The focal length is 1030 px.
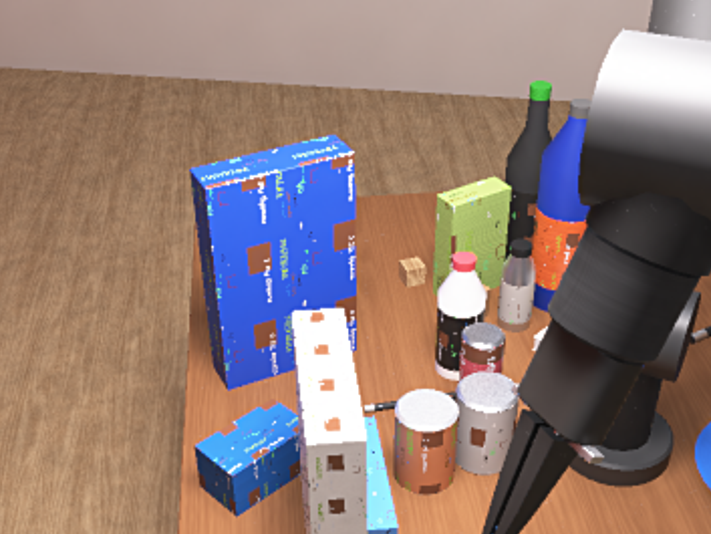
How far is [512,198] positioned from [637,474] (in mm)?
487

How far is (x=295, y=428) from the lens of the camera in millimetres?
1221

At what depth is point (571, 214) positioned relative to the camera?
1441mm

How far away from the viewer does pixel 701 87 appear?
1.855 ft

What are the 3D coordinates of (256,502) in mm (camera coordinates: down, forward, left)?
(282, 1208, 118)

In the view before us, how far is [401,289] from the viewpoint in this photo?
1.590 meters

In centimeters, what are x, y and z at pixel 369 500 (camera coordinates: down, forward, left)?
(26.8, 116.4, -1.6)

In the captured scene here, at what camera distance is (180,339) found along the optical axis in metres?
2.791

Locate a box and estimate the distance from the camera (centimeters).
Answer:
(331,470), 92.2 centimeters

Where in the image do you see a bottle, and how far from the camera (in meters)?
(516, 289), 1.453 meters

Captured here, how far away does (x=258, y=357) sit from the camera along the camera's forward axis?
1.384m

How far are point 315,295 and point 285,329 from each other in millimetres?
62

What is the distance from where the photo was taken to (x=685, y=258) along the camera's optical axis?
593 millimetres

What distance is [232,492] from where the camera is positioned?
1172mm
